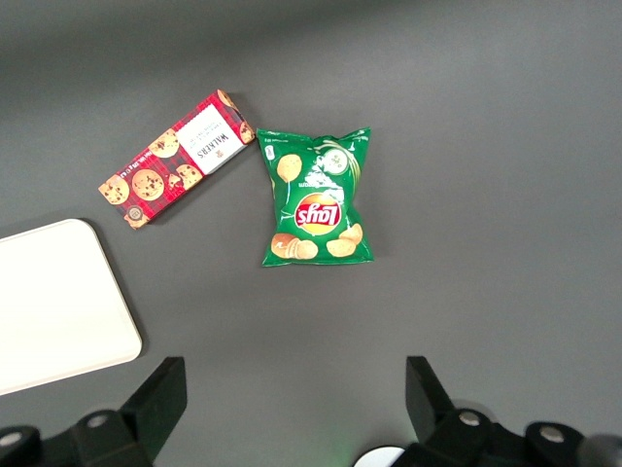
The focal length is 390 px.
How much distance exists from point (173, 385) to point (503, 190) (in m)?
0.538

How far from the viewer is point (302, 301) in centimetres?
59.5

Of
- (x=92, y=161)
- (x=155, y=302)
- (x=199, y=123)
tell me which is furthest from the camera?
(x=155, y=302)

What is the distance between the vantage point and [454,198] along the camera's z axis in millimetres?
557

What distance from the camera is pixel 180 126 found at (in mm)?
508

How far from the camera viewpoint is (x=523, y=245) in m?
0.572

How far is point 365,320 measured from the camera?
1.971ft

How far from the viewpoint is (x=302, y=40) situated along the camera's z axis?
51.8 cm

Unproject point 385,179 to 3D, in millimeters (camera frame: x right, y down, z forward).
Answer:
(98, -73, 553)

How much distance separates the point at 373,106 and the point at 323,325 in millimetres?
335

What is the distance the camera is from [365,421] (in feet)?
2.119

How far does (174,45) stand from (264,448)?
0.646 meters

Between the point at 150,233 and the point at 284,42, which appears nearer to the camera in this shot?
the point at 284,42

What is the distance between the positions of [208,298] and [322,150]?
29.1cm

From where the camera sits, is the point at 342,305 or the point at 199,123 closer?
the point at 199,123

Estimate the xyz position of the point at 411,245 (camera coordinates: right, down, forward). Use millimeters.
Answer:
(141, 22, 573)

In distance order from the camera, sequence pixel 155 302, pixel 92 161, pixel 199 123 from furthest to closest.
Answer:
pixel 155 302, pixel 92 161, pixel 199 123

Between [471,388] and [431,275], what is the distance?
0.209 meters

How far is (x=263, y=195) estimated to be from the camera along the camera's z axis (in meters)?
0.564

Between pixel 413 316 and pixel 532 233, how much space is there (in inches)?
8.35

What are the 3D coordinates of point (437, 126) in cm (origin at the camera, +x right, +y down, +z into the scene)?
(16.8, -14.4, 53.5)

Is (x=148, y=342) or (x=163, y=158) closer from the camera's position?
(x=163, y=158)

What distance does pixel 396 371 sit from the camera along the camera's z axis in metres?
0.628
